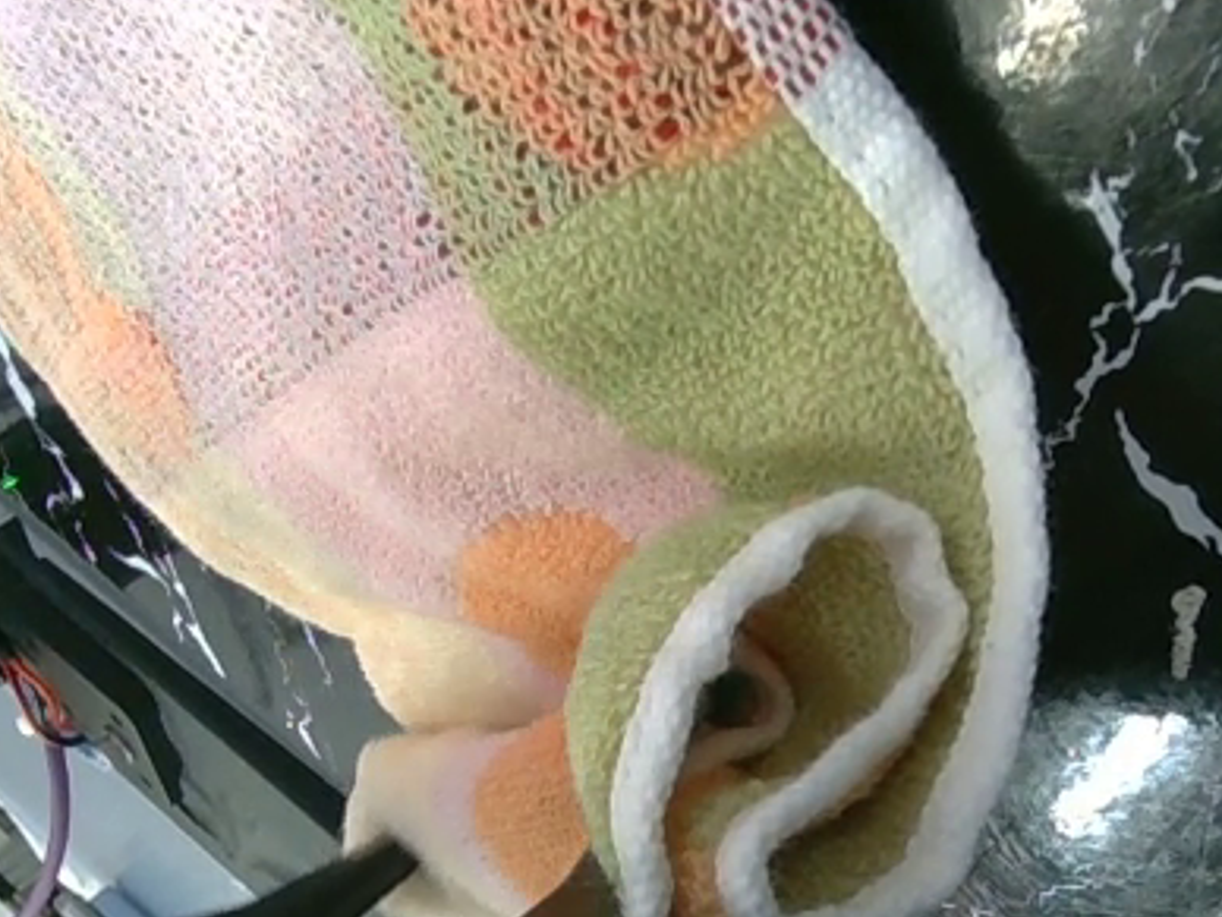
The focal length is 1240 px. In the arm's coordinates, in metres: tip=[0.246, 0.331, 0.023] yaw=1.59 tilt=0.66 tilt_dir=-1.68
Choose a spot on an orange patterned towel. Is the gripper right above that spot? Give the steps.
Orange patterned towel: pixel (511, 256)
Spot straight below the gripper: (801, 727)
Offset right in the picture ≈ -0.020 m
Offset up in the picture ≈ 0.067 m
Picture right, in the arm's axes = (cos(yaw), sin(yaw)) = (cos(1.59), sin(1.59)) = (-0.019, 1.000)
Picture up, in the arm's axes = (-sin(yaw), cos(yaw)) = (-1.000, -0.019)
Move = offset right × picture right + offset up × picture up = -0.020 × (-0.019, 1.000) + 0.067 × (-1.000, -0.019) = (-0.067, -0.021) m
Goal = tip + move = (0.246, 0.331) + (-0.067, -0.021) = (0.179, 0.310) m
Distance to move = √((-0.067)² + (-0.021)²) = 0.070 m
Lined up (within 0.02 m)? 0.070 ≥ 0.02, so no
